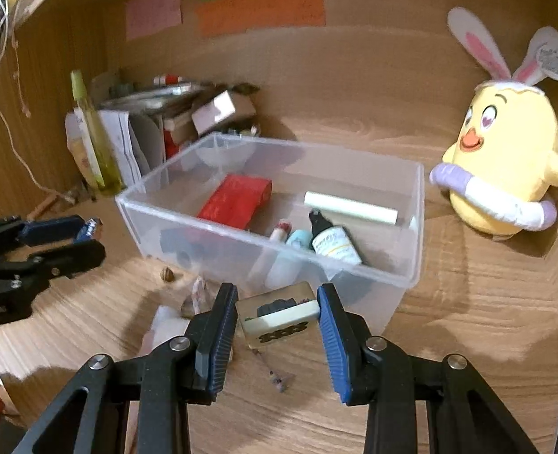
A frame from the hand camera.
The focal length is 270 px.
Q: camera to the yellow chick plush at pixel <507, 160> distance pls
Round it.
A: 0.19 m.
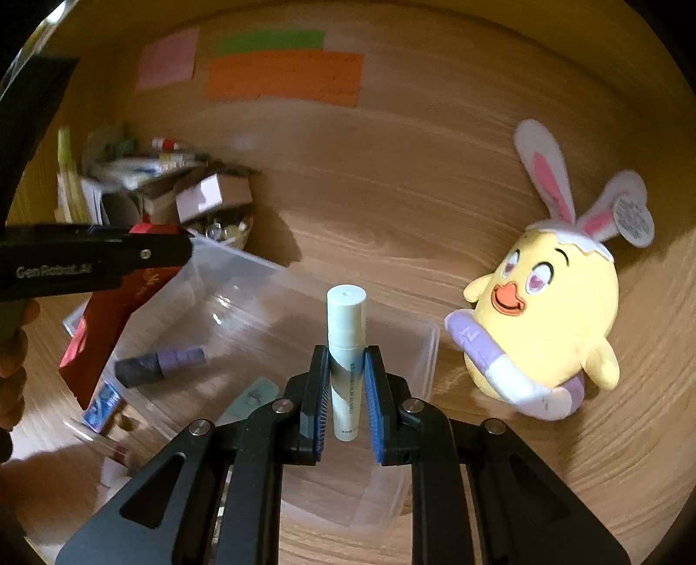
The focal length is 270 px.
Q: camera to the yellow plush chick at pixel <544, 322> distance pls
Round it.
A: 0.16 m.
